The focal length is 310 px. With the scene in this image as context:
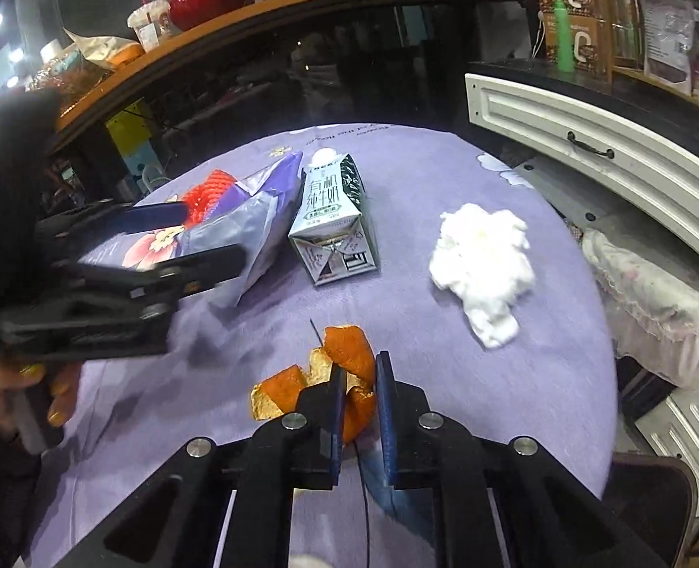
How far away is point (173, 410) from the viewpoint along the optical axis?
16.9cm

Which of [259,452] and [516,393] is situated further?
[516,393]

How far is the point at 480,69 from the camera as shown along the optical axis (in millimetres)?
589

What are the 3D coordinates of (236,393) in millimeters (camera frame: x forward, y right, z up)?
(169, -68, -65)

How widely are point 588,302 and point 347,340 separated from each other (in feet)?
0.473

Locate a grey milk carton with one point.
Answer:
[334, 224]

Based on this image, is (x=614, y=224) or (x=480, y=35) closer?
(x=614, y=224)

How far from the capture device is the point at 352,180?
0.712 ft

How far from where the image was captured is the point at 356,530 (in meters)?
0.103

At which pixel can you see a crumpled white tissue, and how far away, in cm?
[481,260], 15.5 cm

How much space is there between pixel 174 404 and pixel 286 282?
0.120 m

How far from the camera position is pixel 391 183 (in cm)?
28.2

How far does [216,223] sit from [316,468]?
0.153 m

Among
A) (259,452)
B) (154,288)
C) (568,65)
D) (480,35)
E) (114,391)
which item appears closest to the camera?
(259,452)

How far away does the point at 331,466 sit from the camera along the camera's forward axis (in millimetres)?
66

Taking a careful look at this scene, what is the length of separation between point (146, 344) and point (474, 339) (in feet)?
0.518

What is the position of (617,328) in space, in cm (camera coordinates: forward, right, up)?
(46.2, 55.8, -9.5)

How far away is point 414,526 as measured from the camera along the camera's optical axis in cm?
9.8

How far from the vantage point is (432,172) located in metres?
0.278
